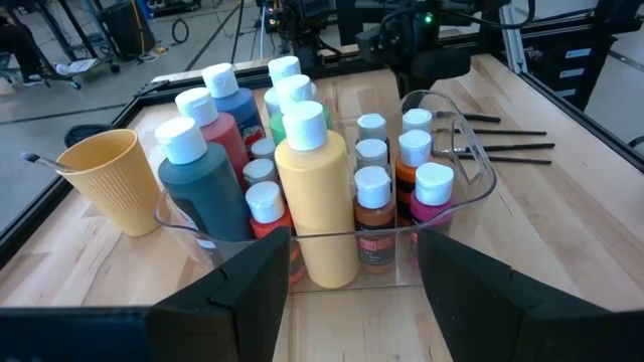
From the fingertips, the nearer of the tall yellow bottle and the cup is the tall yellow bottle.
